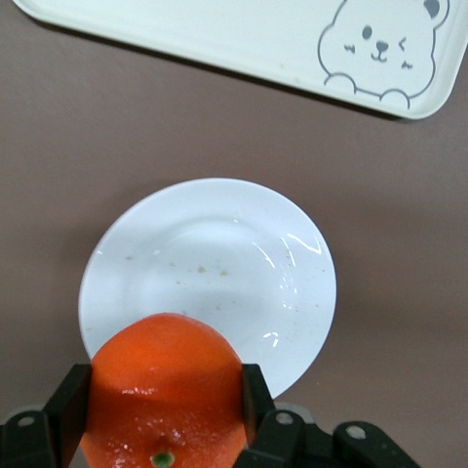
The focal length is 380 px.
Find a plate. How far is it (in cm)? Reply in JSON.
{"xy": [221, 253], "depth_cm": 35.0}
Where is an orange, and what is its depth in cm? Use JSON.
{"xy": [165, 409], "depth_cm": 13.7}
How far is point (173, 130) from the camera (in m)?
0.32
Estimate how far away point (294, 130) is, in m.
0.34
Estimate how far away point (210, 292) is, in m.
0.36
